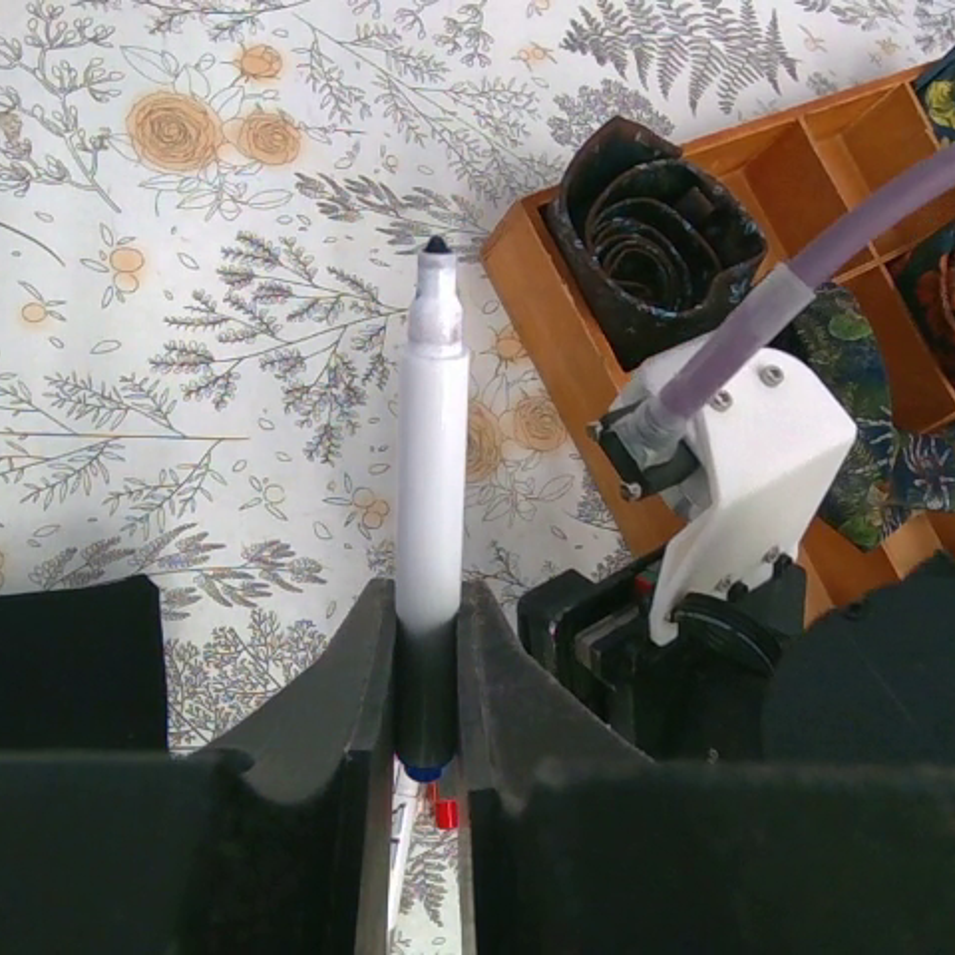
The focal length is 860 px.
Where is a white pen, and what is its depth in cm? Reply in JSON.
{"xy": [436, 357], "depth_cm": 10.5}
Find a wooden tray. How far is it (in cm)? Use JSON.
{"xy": [816, 154], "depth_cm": 42.3}
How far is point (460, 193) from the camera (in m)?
0.408
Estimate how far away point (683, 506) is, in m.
0.225
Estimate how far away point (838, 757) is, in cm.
14.8
